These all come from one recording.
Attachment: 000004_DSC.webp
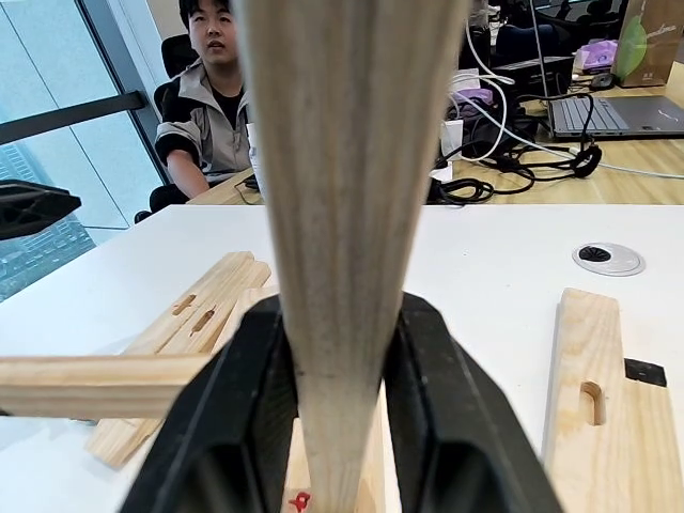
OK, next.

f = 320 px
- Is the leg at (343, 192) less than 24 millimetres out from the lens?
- nope
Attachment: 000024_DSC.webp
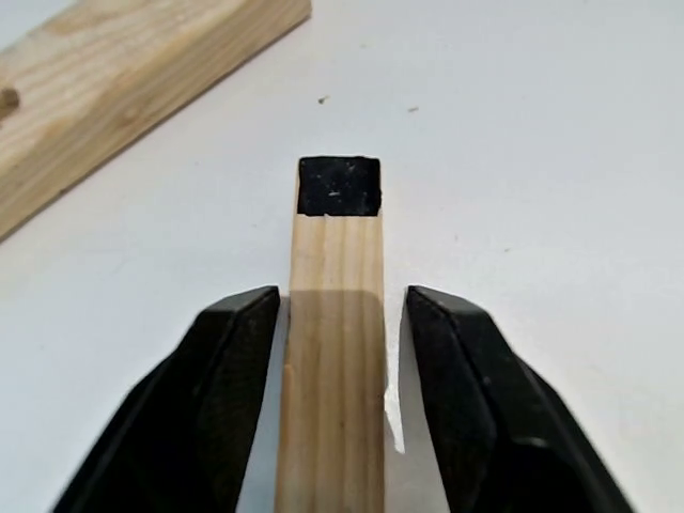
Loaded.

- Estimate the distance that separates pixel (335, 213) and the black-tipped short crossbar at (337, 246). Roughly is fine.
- They're about 11 millimetres apart.
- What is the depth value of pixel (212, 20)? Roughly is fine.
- Estimated at 96 millimetres.
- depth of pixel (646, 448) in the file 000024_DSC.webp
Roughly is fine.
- Roughly 76 millimetres from the viewpoint.
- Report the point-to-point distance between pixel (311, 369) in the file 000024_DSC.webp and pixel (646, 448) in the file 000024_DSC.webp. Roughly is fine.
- Just about 83 millimetres.
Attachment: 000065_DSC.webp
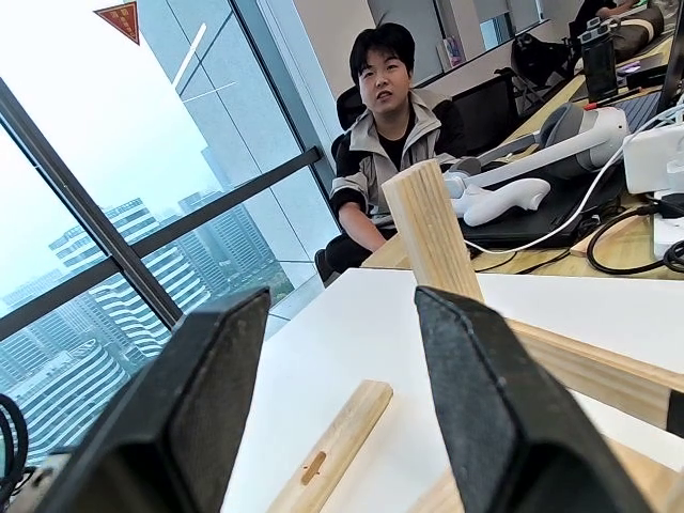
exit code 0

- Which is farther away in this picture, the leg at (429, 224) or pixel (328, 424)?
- Looks like pixel (328, 424).
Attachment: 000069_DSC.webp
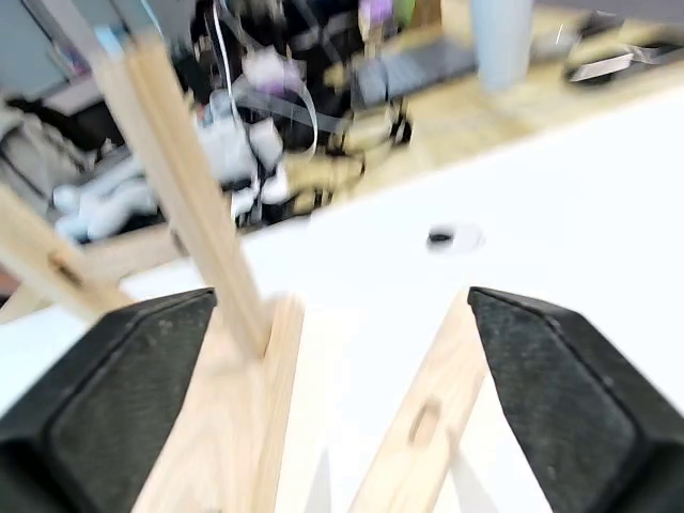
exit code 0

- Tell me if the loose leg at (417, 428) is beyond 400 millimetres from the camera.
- nope
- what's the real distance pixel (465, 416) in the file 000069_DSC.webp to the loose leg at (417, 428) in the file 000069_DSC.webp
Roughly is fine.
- Estimated: 29 millimetres.
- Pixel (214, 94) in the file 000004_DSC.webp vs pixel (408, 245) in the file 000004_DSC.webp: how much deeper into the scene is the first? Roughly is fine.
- Just about 1016 millimetres.
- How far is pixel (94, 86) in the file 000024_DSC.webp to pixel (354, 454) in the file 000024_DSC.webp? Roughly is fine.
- Looks like 123 millimetres.
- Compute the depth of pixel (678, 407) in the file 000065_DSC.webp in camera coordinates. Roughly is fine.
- Its depth is about 122 millimetres.
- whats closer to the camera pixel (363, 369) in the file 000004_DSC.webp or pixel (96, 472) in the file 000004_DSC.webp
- Pixel (363, 369) in the file 000004_DSC.webp, it seems.
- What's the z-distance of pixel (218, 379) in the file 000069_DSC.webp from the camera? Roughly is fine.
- It's about 250 millimetres away.
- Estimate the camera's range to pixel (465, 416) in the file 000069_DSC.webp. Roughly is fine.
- Roughly 188 millimetres.
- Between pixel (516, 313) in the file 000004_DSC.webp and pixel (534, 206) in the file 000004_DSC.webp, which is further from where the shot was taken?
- It's pixel (534, 206) in the file 000004_DSC.webp.
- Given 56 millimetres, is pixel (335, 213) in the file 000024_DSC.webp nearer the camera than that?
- nope
